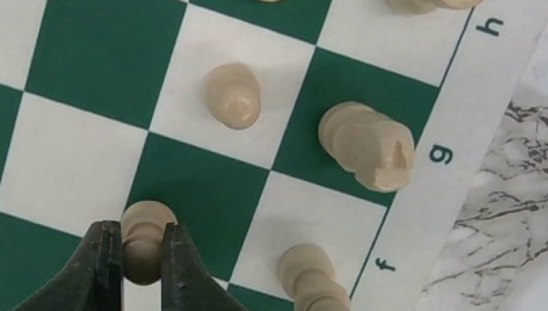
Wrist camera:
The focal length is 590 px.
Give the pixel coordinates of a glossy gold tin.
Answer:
Not in the image
Please report the distance between the lens and the small round-headed pawn located at (145, 224). Answer in centimeters.
Answer:
15.3
i need the depth for pixel (27, 179)
Answer in centimeters.
Answer:
16.2
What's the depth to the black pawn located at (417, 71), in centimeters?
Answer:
Not in this picture
Tell me the distance between the camera and pixel (126, 247). Answer in centimeters.
Answer:
13.2
